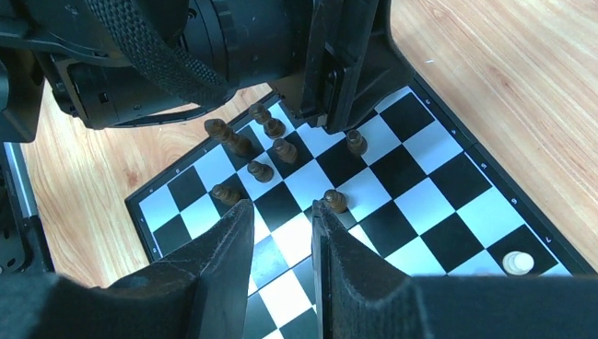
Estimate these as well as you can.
point (222, 233) distance from viewpoint: 10.7 centimeters.
measured depth of point (439, 95): 32.7 centimeters.
point-to-point distance point (222, 233)–point (464, 193): 22.8 centimeters.
measured depth of point (168, 294): 5.6 centimeters.
farther of point (464, 193) and point (40, 40): Point (464, 193).
